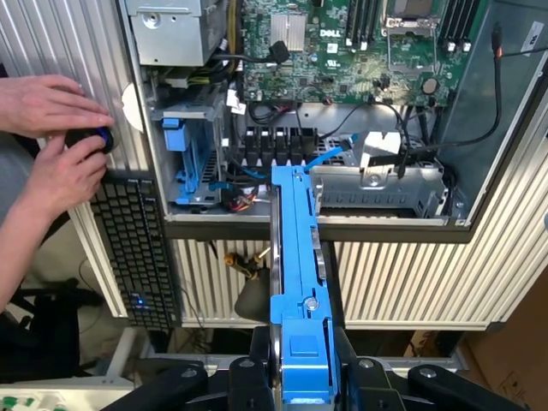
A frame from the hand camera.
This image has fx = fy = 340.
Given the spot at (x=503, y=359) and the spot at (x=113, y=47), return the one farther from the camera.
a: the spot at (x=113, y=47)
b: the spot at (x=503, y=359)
b
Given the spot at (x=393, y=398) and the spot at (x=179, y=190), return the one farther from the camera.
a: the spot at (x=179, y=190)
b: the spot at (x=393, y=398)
a
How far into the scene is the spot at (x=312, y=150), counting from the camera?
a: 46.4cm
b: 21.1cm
a
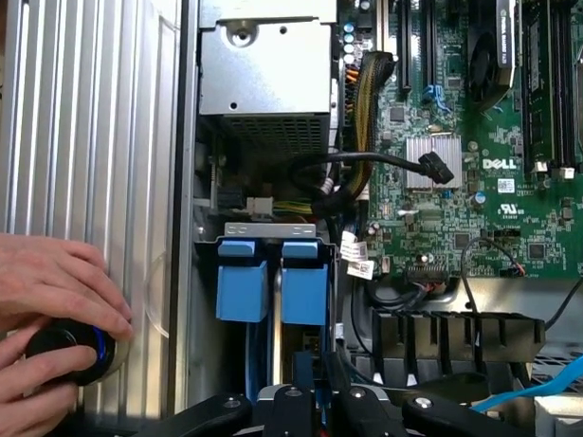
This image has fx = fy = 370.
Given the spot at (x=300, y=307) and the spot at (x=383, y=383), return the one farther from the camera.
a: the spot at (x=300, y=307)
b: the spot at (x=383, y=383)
b
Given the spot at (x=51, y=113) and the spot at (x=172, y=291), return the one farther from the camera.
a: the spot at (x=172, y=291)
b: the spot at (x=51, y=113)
b
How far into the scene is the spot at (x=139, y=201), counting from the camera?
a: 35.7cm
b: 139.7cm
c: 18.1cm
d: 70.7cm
a
